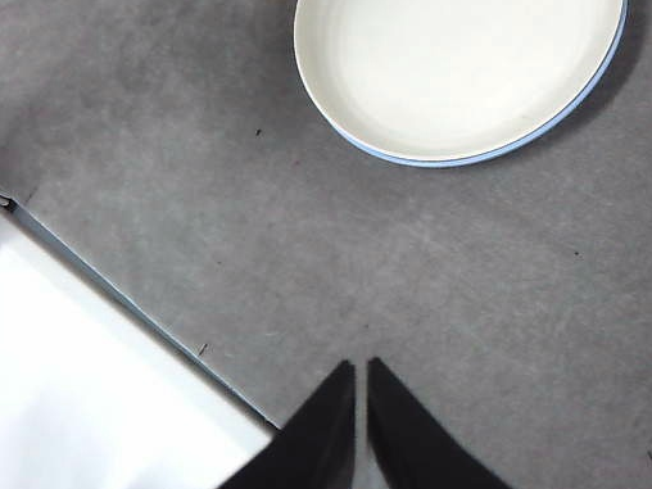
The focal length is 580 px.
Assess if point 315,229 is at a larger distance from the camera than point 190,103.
Nope.
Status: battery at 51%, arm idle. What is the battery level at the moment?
The battery is at 51%.
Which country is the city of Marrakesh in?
Marrakesh is in Morocco.
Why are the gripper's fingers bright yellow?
They aren't yellow; the gripper's fingers are dark, close to black.
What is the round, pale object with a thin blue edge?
It looks like a plate or shallow dish.
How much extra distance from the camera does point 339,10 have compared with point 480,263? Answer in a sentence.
The camera's distance to point 339,10 is greater than its distance to point 480,263 by 2.8 inches.
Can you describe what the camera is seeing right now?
The camera looks down at a grey, lightly speckled surface with a round dish at the top, partly cut off by the edge of the photo. A bright white area fills the lower left corner beyond the edge of the grey surface. Two dark gripper fingers poke in from the bottom.
